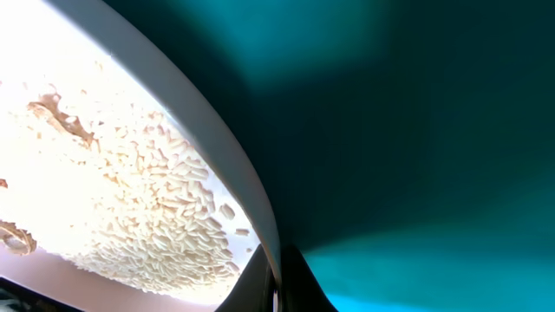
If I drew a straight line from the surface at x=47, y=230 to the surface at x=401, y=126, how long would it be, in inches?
6.8 inches
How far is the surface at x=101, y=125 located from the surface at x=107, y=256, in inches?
3.4 inches
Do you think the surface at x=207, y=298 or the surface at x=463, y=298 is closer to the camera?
the surface at x=463, y=298
